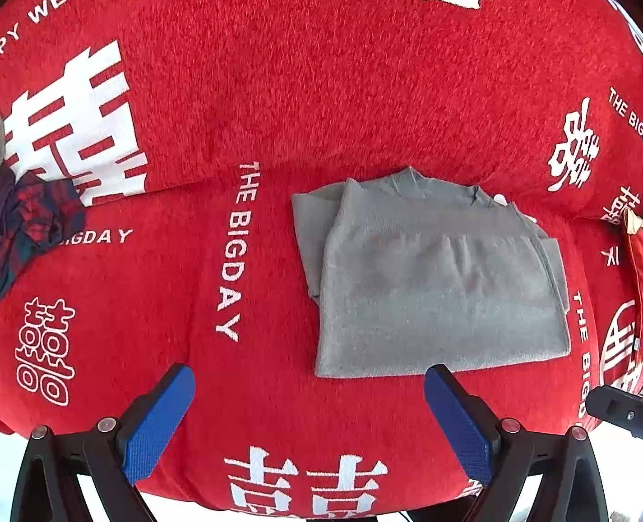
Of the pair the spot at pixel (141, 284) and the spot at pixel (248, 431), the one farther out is the spot at pixel (141, 284).
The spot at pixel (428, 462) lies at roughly 23 cm from the camera.
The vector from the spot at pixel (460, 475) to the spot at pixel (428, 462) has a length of 5 cm.
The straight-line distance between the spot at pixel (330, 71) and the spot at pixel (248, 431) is 42 cm.
